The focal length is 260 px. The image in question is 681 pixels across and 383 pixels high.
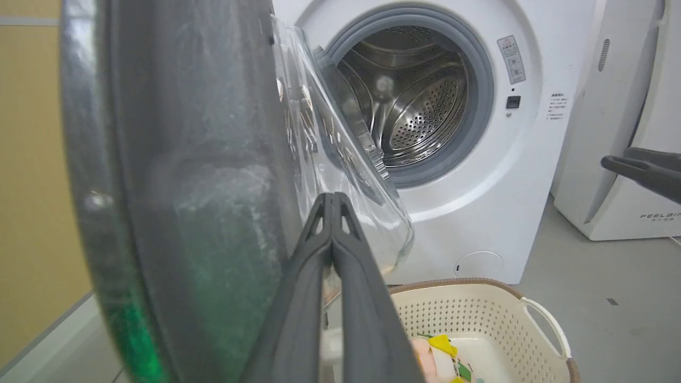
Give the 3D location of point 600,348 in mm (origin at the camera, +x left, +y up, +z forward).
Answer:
(-550, -341, 498)

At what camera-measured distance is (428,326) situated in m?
0.56

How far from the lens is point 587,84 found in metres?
0.70

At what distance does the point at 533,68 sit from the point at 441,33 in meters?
0.17

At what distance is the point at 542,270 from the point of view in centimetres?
69.8

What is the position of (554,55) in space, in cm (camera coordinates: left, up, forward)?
(-35.2, 21.1, 40.1)

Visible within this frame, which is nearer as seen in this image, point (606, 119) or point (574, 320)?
point (574, 320)

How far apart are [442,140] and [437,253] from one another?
272 mm

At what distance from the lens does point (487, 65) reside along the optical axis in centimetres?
43.6

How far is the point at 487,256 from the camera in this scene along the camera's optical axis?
0.60m

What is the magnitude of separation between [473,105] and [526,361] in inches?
18.79

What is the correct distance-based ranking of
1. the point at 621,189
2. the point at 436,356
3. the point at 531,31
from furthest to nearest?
the point at 621,189
the point at 436,356
the point at 531,31

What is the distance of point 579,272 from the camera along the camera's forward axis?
0.67 metres

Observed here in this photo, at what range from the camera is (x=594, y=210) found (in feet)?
2.41

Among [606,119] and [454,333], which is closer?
[454,333]

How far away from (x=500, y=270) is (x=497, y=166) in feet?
0.91

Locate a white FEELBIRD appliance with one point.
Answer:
(638, 202)

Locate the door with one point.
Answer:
(186,186)

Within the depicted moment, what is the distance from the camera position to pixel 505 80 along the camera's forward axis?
44.5cm
